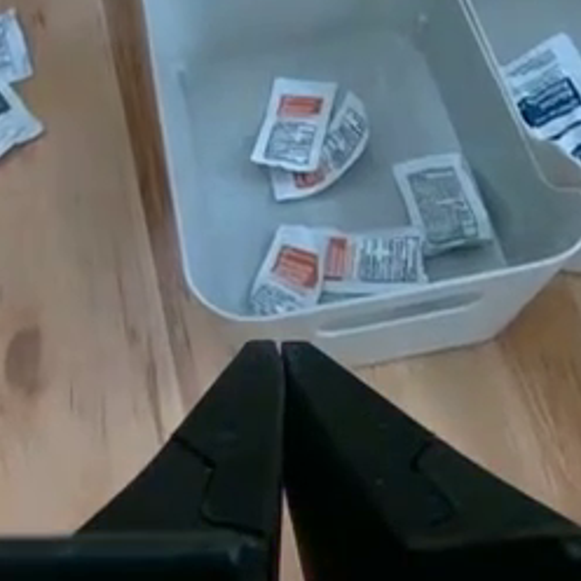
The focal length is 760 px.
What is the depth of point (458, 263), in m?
0.324
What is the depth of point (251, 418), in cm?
7.9
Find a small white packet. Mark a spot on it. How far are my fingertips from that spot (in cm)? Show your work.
Where the fingertips would meet: at (289, 366), depth ≈ 10.9 cm
Small white packet: at (298, 183), depth ≈ 35.6 cm
Ahead = object depth − fingertip depth = 35.6 − 10.9 = 24.7 cm
Right of the fingertips ≈ 2.8 cm
Down from the fingertips ≈ -4.3 cm
Total distance = √(ahead² + right² + down²) = √(24.7² + 2.8² + (-4.3)²) = 25.2 cm
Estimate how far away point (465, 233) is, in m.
0.325
